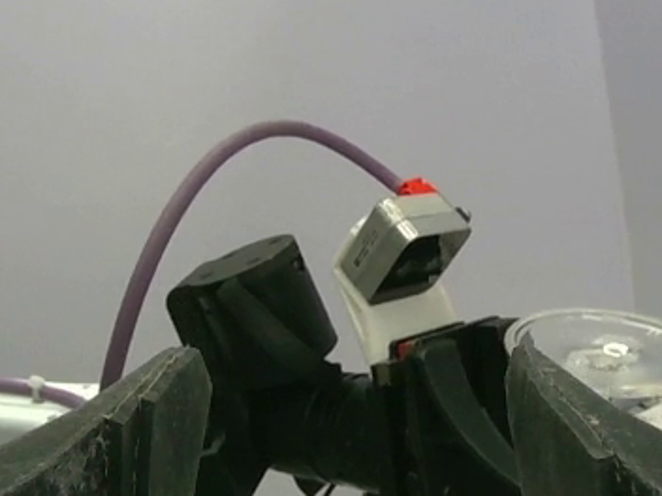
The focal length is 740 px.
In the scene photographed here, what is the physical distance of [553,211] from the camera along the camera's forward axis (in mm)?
954

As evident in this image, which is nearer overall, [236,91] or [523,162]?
[236,91]

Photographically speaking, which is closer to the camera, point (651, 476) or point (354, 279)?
point (651, 476)

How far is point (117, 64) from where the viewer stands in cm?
74.1

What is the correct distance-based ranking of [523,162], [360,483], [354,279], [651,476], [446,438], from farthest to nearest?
[523,162] → [360,483] → [354,279] → [446,438] → [651,476]

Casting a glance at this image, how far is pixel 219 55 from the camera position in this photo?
772 mm

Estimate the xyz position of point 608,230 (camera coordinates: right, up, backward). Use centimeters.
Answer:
(38.2, 2.5, -99.1)

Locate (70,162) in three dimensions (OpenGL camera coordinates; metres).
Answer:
(-0.254, 0.083, -0.742)

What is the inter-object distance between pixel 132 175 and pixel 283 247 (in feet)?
1.48

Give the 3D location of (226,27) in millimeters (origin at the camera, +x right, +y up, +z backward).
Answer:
(-106, 226, -771)

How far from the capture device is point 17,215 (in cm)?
73.4

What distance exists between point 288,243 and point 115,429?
0.26 metres

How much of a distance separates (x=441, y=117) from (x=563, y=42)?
196 millimetres

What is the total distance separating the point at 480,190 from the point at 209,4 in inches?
15.09

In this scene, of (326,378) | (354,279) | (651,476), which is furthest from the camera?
(326,378)

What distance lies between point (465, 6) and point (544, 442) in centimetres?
82.2

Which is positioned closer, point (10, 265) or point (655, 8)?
point (10, 265)

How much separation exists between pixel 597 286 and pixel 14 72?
2.484ft

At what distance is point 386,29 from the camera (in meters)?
0.83

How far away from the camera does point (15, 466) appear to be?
8.9cm

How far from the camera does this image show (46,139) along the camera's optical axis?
2.400 ft

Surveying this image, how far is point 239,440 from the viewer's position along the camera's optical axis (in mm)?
373

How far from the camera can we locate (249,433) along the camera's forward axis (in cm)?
37.7
